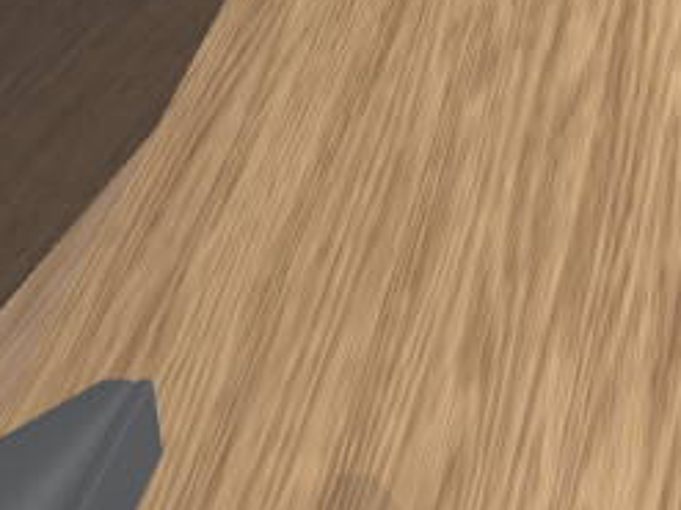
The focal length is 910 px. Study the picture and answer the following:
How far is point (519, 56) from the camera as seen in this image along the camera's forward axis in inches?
11.58

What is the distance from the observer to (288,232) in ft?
0.957

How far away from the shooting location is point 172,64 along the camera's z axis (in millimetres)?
1922

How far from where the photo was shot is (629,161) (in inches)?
10.06

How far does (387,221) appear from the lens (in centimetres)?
27.9

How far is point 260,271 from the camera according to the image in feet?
0.944
